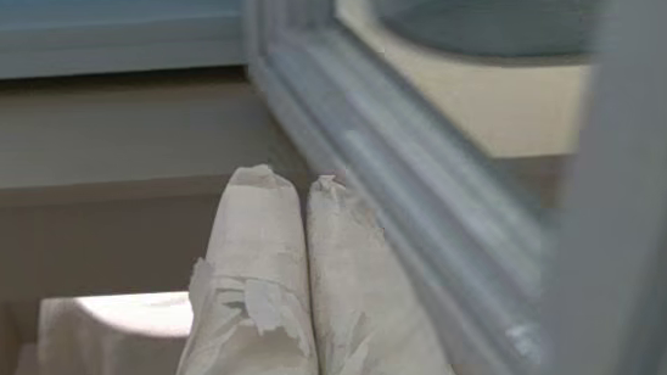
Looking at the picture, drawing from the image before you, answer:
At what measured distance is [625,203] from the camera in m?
0.214

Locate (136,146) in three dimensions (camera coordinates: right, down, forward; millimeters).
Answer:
(-129, -26, 511)

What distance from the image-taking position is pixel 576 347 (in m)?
0.246

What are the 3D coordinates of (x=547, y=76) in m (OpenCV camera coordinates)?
(0.146, -0.076, 0.591)

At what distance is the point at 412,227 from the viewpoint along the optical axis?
351mm

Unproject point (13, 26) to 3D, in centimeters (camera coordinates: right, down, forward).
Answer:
(-22.4, -11.3, 54.3)

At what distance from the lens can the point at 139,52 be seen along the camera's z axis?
22.08 inches

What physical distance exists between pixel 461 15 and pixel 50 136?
30.8 cm

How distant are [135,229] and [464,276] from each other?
25.9 cm

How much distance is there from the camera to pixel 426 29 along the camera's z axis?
0.630 m

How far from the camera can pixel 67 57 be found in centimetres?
55.7

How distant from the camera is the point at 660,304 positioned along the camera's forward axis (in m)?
0.213

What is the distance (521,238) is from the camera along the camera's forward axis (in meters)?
0.318

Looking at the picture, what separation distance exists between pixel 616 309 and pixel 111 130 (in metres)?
0.383

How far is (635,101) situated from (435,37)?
1.420 ft

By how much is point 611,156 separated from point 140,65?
41.5cm

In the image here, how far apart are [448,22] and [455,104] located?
3.49 inches

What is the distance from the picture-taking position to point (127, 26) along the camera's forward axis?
1.807ft
